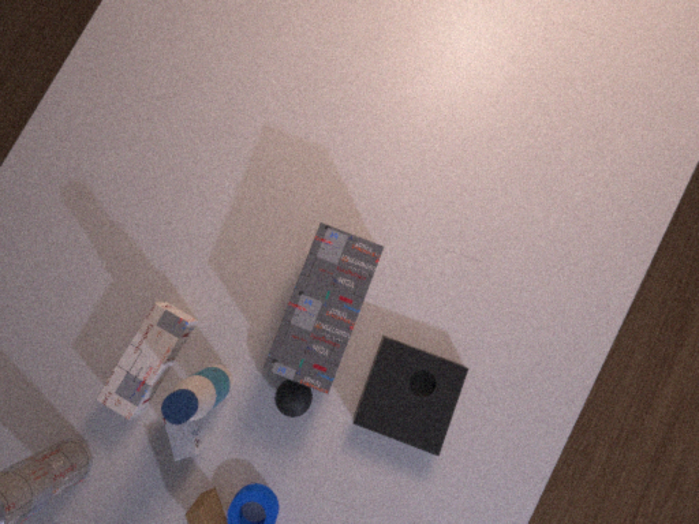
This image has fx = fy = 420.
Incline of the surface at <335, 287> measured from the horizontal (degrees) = 0
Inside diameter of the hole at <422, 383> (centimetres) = 3.1
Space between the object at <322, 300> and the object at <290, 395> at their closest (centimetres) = 0.5
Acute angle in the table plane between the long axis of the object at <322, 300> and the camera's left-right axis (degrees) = 69
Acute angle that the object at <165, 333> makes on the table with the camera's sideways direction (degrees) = 60
